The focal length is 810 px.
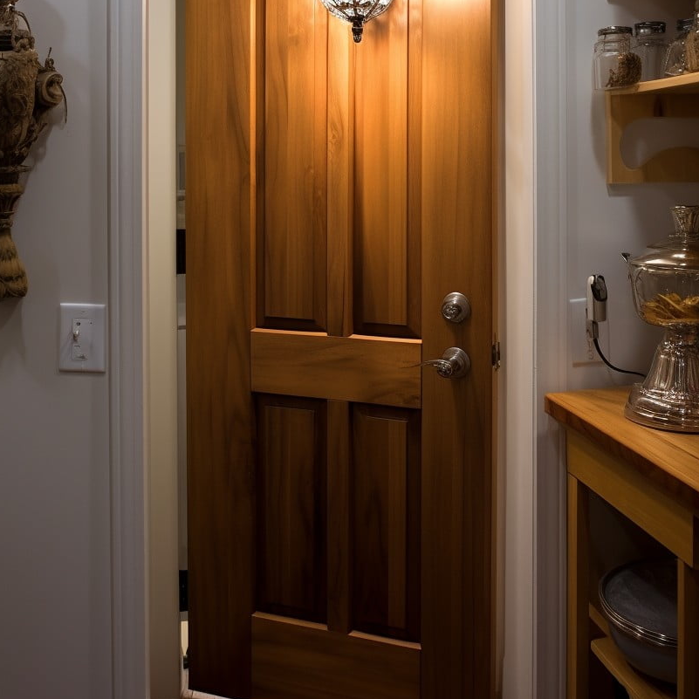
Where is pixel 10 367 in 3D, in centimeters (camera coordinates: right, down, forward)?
(-60, 3, 147)

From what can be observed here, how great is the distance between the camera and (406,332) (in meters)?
1.86

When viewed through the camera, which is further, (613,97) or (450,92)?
(450,92)

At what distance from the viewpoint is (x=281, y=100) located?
188 centimetres

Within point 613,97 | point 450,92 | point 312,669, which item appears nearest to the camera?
point 613,97

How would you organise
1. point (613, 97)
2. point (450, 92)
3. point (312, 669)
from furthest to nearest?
point (312, 669), point (450, 92), point (613, 97)

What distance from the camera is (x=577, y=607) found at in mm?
1444

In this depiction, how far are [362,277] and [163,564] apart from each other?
3.03 feet

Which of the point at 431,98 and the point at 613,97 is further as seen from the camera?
the point at 431,98

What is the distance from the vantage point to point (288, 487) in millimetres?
2004

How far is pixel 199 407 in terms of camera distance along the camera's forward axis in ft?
6.65

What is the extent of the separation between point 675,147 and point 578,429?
557mm

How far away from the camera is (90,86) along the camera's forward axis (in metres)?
1.41

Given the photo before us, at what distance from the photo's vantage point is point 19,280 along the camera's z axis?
4.64ft

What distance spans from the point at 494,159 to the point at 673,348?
25.2 inches

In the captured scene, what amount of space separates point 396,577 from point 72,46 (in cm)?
133

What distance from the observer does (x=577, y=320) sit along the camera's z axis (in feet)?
4.80

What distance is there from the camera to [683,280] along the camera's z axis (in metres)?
1.24

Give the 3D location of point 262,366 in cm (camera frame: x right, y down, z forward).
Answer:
(-21, 4, 197)

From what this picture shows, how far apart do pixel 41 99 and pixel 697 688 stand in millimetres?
1338

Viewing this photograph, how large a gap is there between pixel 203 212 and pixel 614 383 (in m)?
1.04

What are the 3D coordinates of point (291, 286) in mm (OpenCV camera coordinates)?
(-136, -150, 1934)

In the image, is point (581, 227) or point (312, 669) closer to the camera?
point (581, 227)
